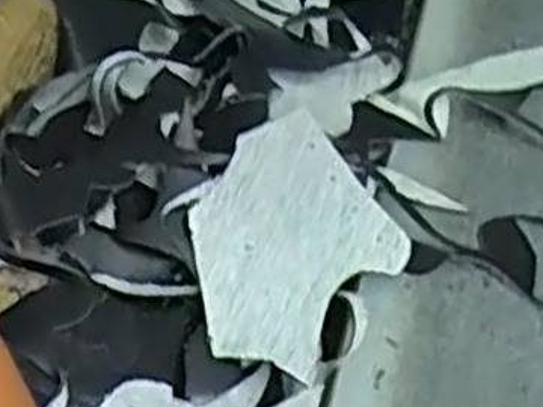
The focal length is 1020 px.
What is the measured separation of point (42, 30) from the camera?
54.1cm

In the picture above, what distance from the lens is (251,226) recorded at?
49.5 centimetres

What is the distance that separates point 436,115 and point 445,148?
18mm

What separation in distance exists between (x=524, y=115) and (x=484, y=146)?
42 mm

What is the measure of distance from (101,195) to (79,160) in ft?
0.08

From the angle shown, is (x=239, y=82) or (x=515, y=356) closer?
(x=515, y=356)

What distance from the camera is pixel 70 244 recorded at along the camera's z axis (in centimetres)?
47.7

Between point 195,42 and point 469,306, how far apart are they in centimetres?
23.2

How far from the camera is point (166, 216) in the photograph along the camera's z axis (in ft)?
1.61

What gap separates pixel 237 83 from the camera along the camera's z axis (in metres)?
0.55

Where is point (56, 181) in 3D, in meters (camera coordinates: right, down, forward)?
(-0.104, -0.011, 0.491)

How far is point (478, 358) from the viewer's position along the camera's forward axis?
472 mm

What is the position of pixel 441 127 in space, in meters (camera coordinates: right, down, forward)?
(0.089, -0.040, 0.548)

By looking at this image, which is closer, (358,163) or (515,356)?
(515,356)

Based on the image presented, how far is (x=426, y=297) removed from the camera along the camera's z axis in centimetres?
49.1

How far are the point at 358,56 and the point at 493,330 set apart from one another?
0.17m

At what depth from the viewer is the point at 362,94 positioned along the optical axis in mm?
567

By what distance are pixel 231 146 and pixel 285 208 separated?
0.04 meters

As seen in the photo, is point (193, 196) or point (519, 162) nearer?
point (193, 196)

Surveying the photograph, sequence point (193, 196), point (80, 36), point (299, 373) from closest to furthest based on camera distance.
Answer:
point (299, 373)
point (193, 196)
point (80, 36)

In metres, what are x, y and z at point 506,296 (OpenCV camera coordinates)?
(0.112, 0.044, 0.497)

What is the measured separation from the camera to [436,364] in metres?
0.46

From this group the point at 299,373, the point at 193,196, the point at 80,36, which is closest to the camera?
the point at 299,373
